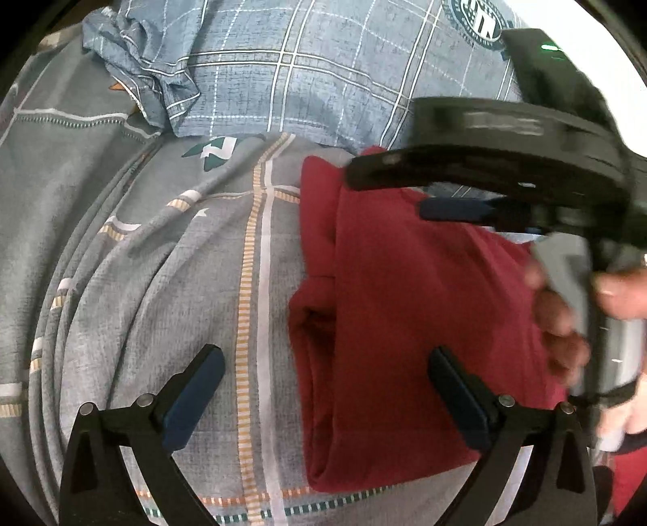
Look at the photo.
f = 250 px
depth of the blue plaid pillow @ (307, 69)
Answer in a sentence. It's roughly 210 mm from the lens.
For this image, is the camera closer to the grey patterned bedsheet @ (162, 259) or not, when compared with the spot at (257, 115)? yes
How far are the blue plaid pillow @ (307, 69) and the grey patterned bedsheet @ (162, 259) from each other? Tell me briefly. Close to 243 mm.
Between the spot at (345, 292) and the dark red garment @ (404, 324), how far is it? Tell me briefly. roughly 33 mm
